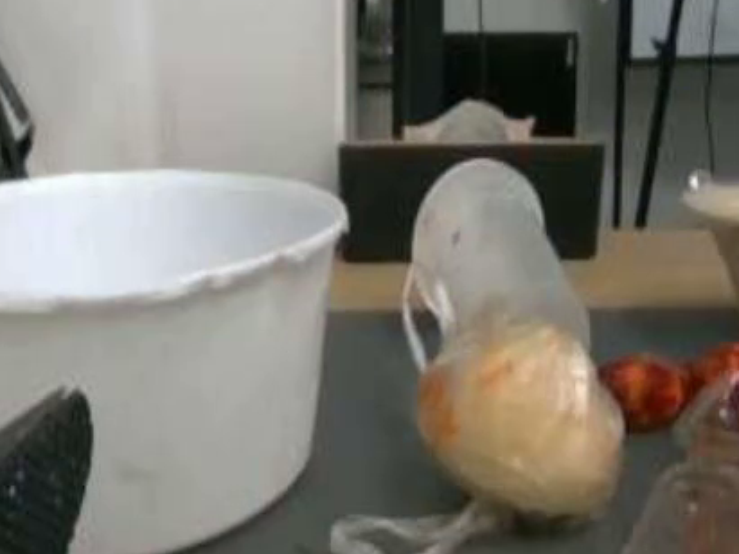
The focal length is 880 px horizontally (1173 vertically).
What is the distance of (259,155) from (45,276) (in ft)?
1.134

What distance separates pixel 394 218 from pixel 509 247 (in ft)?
0.826

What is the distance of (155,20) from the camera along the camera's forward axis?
0.809 m

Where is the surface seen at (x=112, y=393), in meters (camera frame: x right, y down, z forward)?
(-0.088, 0.030, 0.303)

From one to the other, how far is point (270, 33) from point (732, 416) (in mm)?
501

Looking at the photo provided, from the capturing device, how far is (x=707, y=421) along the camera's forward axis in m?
0.371

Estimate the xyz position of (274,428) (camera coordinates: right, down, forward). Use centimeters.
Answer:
(-3.8, 4.6, 35.6)

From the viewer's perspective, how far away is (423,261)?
547mm

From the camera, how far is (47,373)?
11.66 inches

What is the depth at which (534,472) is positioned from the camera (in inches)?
13.15

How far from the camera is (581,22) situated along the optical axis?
9.001ft

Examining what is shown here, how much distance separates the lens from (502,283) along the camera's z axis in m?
0.461

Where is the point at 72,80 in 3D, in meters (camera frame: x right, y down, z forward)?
(-0.276, -0.137, 0.825)

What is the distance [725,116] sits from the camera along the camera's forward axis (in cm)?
286.8

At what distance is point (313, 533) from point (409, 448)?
0.269 ft

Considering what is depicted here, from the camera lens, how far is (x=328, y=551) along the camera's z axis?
13.34 inches

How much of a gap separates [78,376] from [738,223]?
38.2 cm

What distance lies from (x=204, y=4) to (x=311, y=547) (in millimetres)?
518
